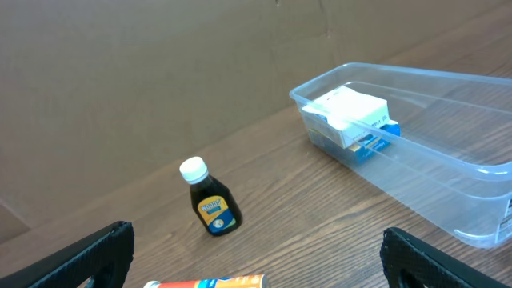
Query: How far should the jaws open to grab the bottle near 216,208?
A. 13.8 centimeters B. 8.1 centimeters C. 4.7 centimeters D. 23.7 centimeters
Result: C
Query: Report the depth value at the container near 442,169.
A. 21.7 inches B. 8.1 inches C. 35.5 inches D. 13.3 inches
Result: B
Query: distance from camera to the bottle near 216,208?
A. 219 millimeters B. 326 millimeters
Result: B
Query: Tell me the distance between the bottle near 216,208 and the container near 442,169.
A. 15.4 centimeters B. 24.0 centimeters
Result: B
